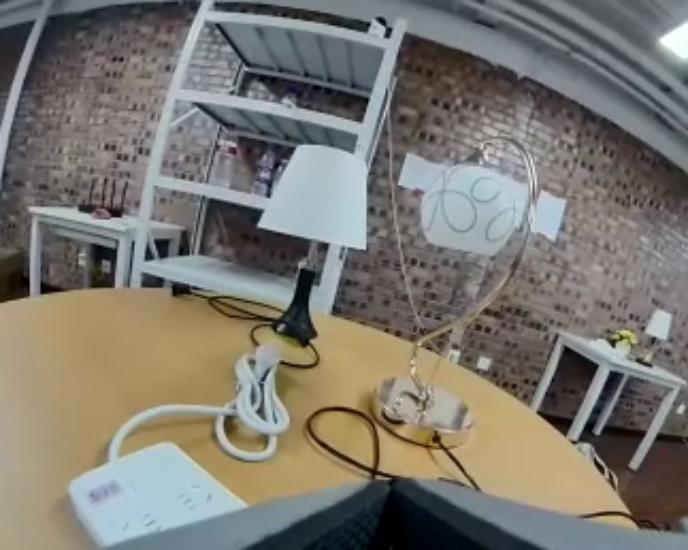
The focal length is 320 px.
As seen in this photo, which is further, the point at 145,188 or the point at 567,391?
the point at 567,391

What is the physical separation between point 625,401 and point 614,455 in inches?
22.92

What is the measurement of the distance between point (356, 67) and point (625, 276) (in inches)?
93.77

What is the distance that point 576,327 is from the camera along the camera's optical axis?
2.015 meters

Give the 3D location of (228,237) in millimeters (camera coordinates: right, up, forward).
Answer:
(-741, 249, 2079)

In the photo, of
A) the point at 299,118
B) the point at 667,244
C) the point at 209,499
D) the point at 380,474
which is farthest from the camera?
the point at 667,244

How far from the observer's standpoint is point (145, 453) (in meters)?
0.208

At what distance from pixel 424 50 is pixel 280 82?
0.949m

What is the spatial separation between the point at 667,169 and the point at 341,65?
8.597 feet

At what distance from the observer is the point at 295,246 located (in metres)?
2.059

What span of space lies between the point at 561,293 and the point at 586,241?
429mm

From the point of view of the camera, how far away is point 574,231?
77.10 inches

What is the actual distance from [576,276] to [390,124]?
1667 mm

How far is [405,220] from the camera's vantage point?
2039mm

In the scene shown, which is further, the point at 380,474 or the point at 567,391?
the point at 567,391

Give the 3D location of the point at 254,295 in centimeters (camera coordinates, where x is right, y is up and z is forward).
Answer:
(-38.3, -8.1, 137.3)

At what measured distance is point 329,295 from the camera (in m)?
1.429

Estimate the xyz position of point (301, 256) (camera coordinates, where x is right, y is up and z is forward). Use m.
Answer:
(-0.270, 0.117, 2.065)

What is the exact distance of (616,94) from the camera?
1.827 metres

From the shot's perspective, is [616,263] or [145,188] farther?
[616,263]

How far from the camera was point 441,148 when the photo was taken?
197.1 centimetres

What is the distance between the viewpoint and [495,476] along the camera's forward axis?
0.301m

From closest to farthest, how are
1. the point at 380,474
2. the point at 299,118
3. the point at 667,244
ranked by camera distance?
1. the point at 380,474
2. the point at 299,118
3. the point at 667,244
